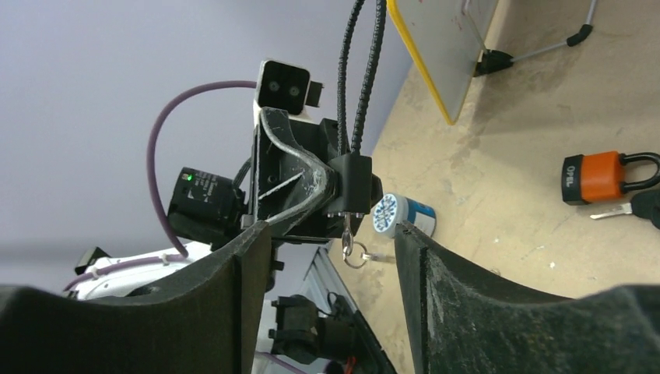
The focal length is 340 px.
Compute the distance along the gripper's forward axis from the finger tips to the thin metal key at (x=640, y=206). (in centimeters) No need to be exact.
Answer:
8 cm.
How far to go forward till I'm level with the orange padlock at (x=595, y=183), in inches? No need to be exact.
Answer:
4 in.
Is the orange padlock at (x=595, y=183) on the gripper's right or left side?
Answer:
Right.
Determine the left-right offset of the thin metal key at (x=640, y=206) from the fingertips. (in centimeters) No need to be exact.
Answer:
24 cm to the right.
